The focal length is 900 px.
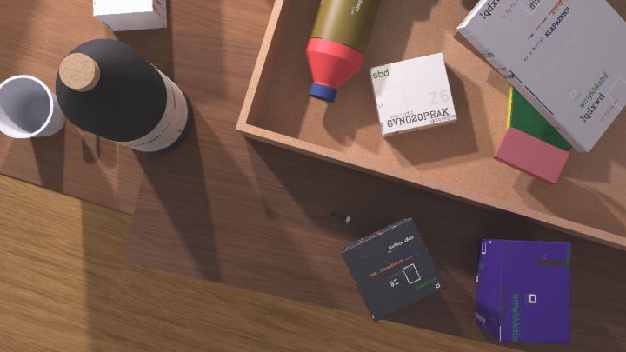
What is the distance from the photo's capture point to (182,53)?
1054mm

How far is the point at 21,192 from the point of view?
1.931 meters

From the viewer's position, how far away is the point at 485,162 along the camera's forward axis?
103.0cm

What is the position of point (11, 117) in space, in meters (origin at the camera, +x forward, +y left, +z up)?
(1.017, 0.342, 0.066)

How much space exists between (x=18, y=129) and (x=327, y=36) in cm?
36.4

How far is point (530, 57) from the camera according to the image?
927 millimetres

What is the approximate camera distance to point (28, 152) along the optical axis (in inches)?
41.52

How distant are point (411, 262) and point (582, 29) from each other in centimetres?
32.0

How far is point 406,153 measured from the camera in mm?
1034

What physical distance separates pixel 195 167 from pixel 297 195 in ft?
0.407

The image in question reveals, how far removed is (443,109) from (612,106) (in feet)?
0.584

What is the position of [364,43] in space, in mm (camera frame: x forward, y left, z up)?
(997, -57, 148)

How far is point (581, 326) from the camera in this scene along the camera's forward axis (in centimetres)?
101.8

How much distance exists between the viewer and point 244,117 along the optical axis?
971 mm

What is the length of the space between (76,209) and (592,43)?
4.199 ft

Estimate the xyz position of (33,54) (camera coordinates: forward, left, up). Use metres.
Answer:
(1.061, 0.332, 0.144)

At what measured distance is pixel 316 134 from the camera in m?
1.039

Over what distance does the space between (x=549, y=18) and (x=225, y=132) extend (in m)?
0.382
